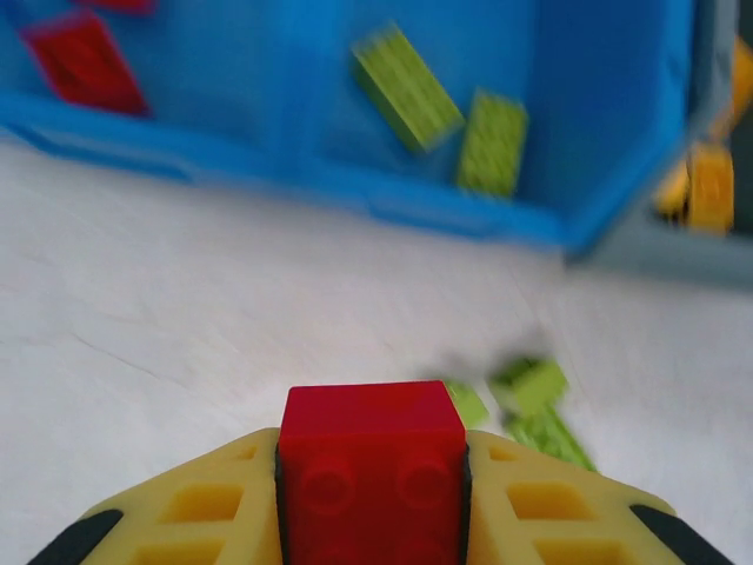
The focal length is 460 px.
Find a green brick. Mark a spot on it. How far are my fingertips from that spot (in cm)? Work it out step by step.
Where the fingertips would meet: at (373, 458), depth ≈ 9.3 cm
Green brick: at (393, 73), depth ≈ 25.5 cm
Forward = object depth - fingertip depth = 25.5 - 9.3 = 16.2 cm
Right of the fingertips ≈ 1.2 cm
Down from the fingertips ≈ -15.2 cm
Total distance = √(forward² + right² + down²) = √(16.2² + 1.2² + (-15.2)²) = 22.2 cm
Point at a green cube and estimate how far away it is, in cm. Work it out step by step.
Location: (530, 385)
Edge pixels: (498, 402), (559, 368)
Apparent span = √((559 - 498)² + (402 - 368)²) = 70 px
True span ≈ 3.9 cm
Distance = focal length · true span / apparent span = 460 · 3.9 / 70 = 25.6 cm
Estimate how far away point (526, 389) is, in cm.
25.0
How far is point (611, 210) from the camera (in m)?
0.218
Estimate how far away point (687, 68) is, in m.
0.188
